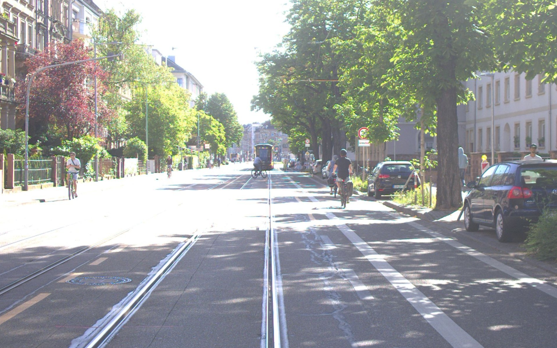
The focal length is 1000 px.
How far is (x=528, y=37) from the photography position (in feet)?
50.4

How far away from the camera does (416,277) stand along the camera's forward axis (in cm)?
1295

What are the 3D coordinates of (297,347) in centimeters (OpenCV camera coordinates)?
(16, 139, 809)

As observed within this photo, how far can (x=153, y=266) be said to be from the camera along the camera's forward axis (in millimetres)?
13691

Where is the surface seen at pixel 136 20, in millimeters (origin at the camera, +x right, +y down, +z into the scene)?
(-11276, -12109, 79622)

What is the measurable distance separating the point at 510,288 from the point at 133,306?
459 centimetres

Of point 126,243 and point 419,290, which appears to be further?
point 126,243

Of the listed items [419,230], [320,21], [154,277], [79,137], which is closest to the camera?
[154,277]

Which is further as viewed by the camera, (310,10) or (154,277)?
(310,10)

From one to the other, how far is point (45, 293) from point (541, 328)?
5176mm

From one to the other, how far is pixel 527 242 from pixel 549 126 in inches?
1550

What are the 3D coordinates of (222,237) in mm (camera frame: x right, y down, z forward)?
(-1030, 1173, 18599)

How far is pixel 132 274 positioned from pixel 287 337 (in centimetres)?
475

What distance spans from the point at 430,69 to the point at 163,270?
47.8 ft

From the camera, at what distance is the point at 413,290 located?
11.6 meters

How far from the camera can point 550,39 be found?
1523 cm

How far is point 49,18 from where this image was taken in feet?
246

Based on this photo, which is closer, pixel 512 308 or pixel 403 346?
pixel 403 346

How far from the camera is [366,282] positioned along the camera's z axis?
1208 cm

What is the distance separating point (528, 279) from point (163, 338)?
6.33 metres

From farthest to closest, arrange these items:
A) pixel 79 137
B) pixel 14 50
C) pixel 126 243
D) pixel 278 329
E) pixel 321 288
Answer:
pixel 79 137
pixel 14 50
pixel 126 243
pixel 321 288
pixel 278 329

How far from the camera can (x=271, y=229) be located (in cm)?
2051

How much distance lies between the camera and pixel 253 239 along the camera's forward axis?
18.0 metres
